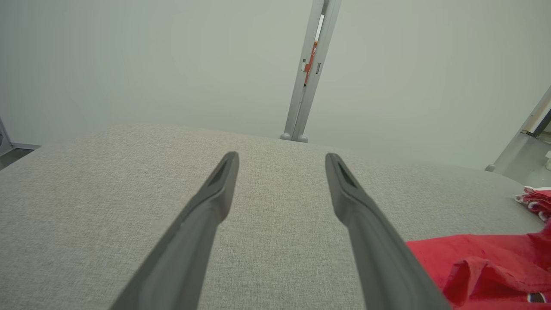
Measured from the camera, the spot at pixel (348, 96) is 28.9 in away.
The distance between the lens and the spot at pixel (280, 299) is 6.9 in.
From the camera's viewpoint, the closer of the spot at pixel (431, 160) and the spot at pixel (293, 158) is the spot at pixel (293, 158).
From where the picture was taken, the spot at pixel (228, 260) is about 7.7 in away.
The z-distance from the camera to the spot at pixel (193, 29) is 23.8 in.
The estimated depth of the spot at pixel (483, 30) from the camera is 26.5 in.
